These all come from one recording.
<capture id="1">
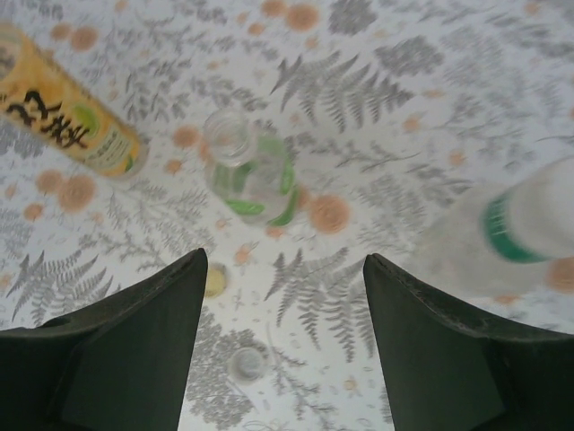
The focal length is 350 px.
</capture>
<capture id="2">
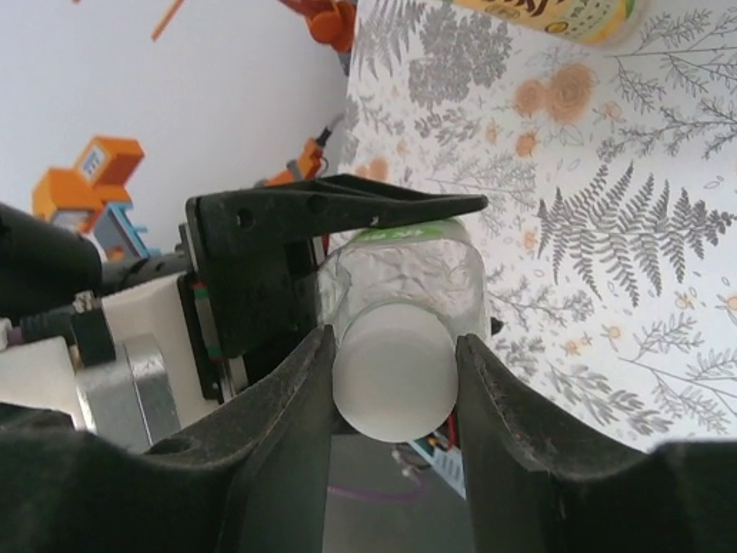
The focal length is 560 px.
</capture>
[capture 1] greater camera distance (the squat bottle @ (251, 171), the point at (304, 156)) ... The point at (304, 156)
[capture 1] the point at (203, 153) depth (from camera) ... 15.7 inches
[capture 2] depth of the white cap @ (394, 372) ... 5.6 inches
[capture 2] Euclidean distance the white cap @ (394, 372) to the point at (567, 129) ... 14.0 inches
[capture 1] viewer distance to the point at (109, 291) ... 14.5 inches
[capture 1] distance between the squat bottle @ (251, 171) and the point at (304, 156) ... 5.8 inches
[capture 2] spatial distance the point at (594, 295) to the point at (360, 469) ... 17.2 inches
